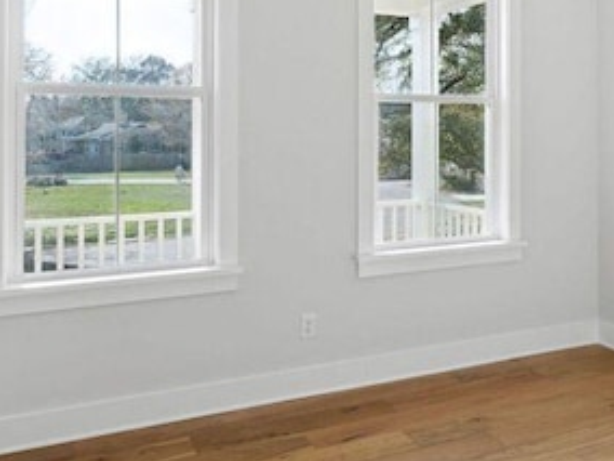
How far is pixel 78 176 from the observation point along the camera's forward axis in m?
3.42

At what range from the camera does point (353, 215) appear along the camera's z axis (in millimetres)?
3743

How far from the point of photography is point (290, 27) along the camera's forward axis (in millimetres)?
3508

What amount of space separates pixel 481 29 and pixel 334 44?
3.31 feet

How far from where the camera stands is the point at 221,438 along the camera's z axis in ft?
10.9

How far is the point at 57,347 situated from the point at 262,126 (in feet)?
4.31

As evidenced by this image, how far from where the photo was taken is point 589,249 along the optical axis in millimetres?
4300

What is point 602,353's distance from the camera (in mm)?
4152

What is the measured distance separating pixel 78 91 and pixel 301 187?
110cm

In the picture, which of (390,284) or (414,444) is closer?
(414,444)

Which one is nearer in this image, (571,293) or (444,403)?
(444,403)

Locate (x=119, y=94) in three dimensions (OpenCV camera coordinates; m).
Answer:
(-0.83, -0.63, 3.37)

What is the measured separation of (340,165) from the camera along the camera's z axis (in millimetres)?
3685

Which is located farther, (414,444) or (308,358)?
(308,358)

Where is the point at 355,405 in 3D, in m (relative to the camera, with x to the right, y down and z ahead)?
(0.26, 0.84, 3.60)

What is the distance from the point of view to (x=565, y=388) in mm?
3655

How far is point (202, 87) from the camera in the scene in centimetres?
347

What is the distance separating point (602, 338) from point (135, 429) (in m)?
2.75

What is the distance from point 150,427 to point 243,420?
0.41 meters

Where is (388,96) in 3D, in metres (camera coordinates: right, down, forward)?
(0.45, -0.74, 3.81)

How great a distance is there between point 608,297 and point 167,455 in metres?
2.71
